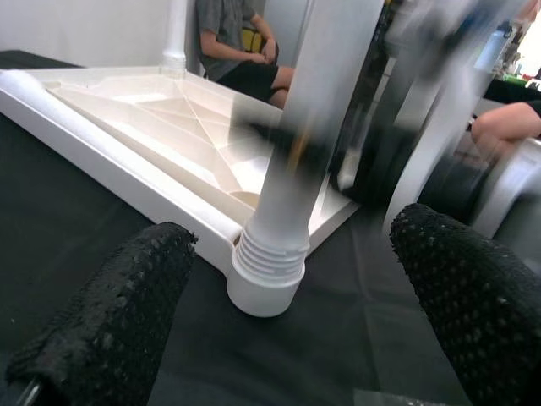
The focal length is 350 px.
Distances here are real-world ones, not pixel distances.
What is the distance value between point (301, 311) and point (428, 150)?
16.3 centimetres

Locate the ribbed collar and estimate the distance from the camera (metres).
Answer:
[269, 255], 0.237 metres

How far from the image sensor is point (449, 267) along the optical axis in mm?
76

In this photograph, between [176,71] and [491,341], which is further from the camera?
[176,71]

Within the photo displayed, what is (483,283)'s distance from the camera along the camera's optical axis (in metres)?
0.07

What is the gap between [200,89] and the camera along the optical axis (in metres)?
0.60

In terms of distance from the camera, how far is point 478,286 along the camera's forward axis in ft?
0.22

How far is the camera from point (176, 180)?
33.8 centimetres

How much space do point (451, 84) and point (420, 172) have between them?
4.1 centimetres

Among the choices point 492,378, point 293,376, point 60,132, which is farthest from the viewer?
point 60,132

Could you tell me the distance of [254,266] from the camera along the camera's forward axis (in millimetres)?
241

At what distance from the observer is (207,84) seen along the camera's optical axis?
23.80 inches

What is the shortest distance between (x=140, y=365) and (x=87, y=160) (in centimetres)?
33.8

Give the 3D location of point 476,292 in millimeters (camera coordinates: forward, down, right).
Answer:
(68, 18, 40)

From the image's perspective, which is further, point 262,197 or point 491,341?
point 262,197

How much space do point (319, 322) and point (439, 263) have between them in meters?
0.20

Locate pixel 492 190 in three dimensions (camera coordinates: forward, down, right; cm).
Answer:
(14.9, -0.4, 9.5)

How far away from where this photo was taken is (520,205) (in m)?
0.15
